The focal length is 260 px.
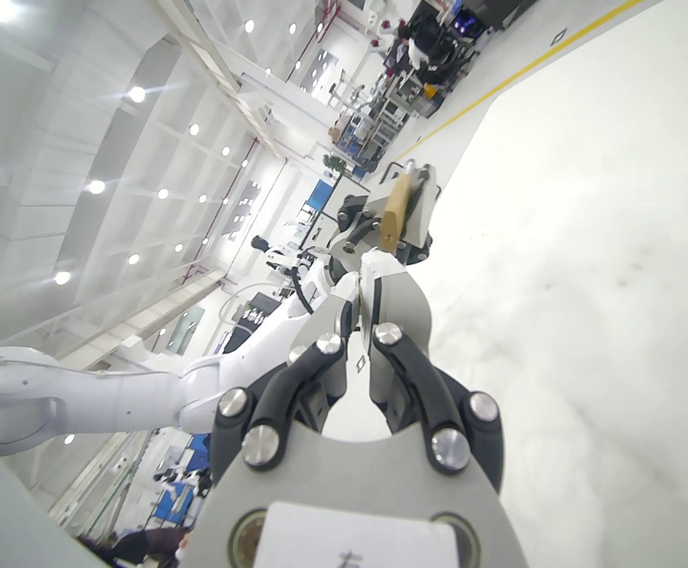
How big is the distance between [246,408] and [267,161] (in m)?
7.502

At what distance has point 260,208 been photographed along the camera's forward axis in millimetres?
6724

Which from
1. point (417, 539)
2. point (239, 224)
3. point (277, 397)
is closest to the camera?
point (417, 539)

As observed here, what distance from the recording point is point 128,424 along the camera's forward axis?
1.258ft

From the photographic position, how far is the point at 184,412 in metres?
0.403

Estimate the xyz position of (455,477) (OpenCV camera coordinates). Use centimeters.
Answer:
(2.7, 5.2, 6.1)

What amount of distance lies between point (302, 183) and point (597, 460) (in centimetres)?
713.7

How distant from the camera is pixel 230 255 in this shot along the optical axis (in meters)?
6.945

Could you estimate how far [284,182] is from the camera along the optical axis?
264.68 inches

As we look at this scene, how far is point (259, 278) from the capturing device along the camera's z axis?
22.679 feet

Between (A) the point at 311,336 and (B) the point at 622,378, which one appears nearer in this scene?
(A) the point at 311,336

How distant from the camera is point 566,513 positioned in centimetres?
14.4

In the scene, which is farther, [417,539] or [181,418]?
[181,418]

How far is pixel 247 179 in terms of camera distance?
6684mm

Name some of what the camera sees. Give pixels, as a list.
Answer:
- padlock [394,215]

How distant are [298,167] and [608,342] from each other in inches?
284.52

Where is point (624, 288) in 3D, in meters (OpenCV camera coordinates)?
(0.212, 0.016, 0.182)

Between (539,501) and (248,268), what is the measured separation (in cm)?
735.3
